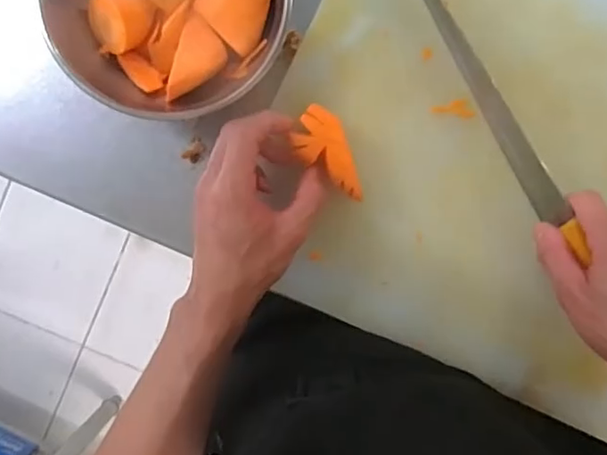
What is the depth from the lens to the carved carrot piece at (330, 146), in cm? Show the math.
Edges: (291, 136), (361, 187)
Real span across the line of sight ≈ 6.2 cm
Span in the image = sqrt((361 - 291)^2 + (187 - 136)^2) = 87 px
Focal length ≈ 550 px
Depth = focal length * real span / span in the image = 550 * 6.2 / 87 = 39.2 cm
